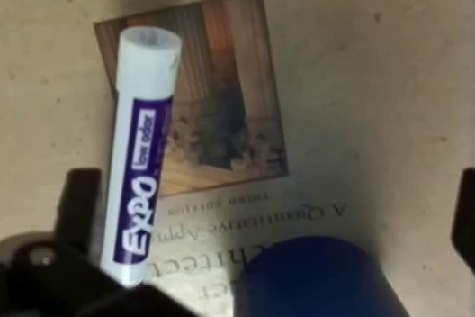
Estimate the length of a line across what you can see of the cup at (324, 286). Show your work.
Actual size ≈ 5.3 cm
Endpoints: (236, 289), (389, 284)
Size in the image = √((389 - 236)² + (289 - 284)²) = 153 px
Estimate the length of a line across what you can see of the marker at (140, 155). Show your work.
Actual size ≈ 1.6 cm
Endpoints: (112, 153), (163, 157)
Size in the image = √((163 - 112)² + (157 - 153)²) = 51 px
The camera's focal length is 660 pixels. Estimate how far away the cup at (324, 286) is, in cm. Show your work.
Depth = focal length × actual size / size in the image = 660 × 5.3 / 153 = 22.9 cm
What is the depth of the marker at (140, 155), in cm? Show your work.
Depth = focal length × actual size / size in the image = 660 × 1.6 / 51 = 20.7 cm
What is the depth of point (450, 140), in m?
0.222
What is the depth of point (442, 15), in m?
0.202
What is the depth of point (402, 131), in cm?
22.1
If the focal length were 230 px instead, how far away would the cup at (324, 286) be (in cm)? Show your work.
Depth = focal length × actual size / size in the image = 230 × 5.3 / 153 = 8.0 cm
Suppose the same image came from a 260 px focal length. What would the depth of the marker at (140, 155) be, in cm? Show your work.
Depth = focal length × actual size / size in the image = 260 × 1.6 / 51 = 8.2 cm
